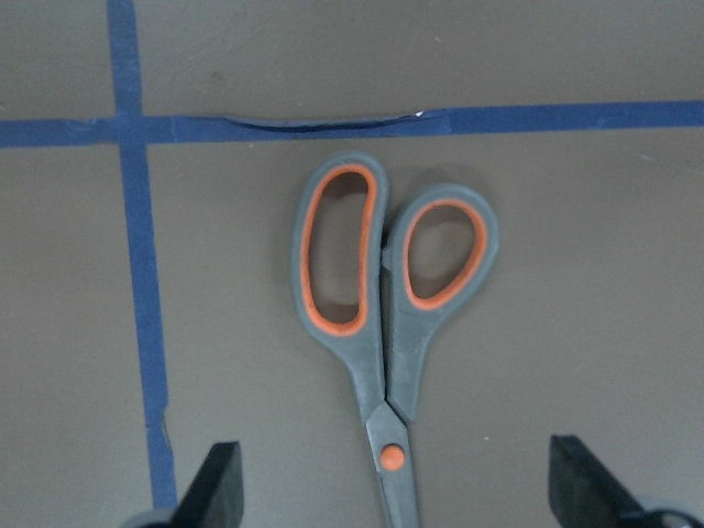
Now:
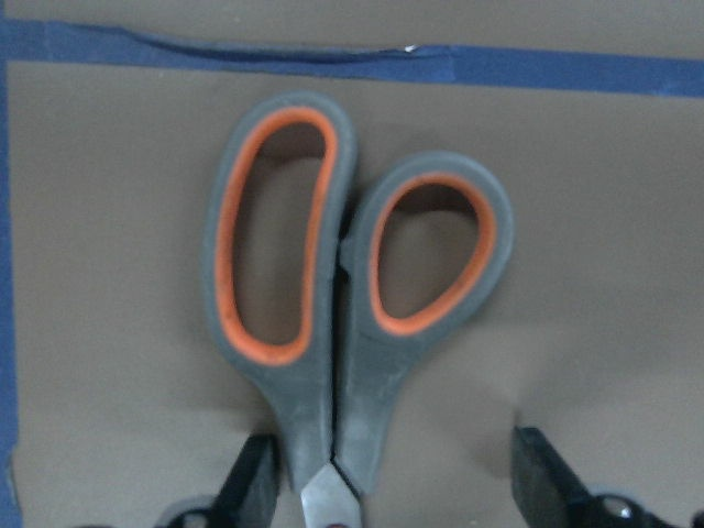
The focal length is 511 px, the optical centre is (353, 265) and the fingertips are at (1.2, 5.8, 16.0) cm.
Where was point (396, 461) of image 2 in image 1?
[430, 397]
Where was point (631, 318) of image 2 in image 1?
[587, 286]
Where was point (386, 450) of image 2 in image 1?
[423, 389]
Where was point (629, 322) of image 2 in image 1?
[586, 289]
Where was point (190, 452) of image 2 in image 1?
[286, 402]
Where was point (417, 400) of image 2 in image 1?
[442, 354]
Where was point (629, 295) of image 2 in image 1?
[584, 270]
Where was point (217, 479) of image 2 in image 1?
[305, 419]
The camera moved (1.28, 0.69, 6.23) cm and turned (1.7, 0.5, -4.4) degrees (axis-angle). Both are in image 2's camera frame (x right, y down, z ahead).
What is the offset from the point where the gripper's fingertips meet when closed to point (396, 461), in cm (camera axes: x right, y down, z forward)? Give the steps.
In image 1: (430, 397)
Lens distortion: small
Corrected for the turn = (430, 397) rotated by (-1.7, -0.5, 4.4) degrees = (415, 419)
Disparity in y = 419 − 461 = -42 px
Pixels from centre = 419 − 265 = 154 px
Depth = (focal length × move down − pixels from centre × move ahead) / disparity = (511 × 0.69 − 154 × 6.23) / (-42) = (352.59 − 959.42) / (-42) = -606.83 / (-42) = 14.4 cm
Right of the camera = (x − centre x) × depth / focal length = (396 − 353) × 14.4 / 511 = 1.2 cm
Down from the camera = (y − centre y) × depth / focal length = (461 − 265) × 14.4 / 511 = 5.5 cm
From the fingertips = (right, down, depth) − fingertips = (1.2, 5.5, 14.4) − (1.2, 5.8, 16.0) = (0.0, -0.3, -1.6) cm
Is that point where the fingertips would close? yes
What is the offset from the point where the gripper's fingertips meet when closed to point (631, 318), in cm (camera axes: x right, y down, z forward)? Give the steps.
In image 1: (587, 286)
Lens distortion: small
Corrected for the turn = (587, 286) rotated by (-1.7, -0.5, 4.4) degrees = (579, 319)
Disparity in x = 579 − 631 = -52 px
Pixels from centre = 579 − 353 = 226 px
Depth = (focal length × move right − pixels from centre × move ahead) / disparity = (511 × 1.28 − 226 × 6.23) / (-52) = (654.08 − 1407.98) / (-52) = -753.9 / (-52) = 14.5 cm
Right of the camera = (x − centre x) × depth / focal length = (631 − 353) × 14.5 / 511 = 7.9 cm
Down from the camera = (y − centre y) × depth / focal length = (318 − 265) × 14.5 / 511 = 1.5 cm
From the fingertips = (right, down, depth) − fingertips = (7.9, 1.5, 14.5) − (1.2, 5.8, 16.0) = (6.7, -4.3, -1.5) cm
Is that point where the fingertips would close? no
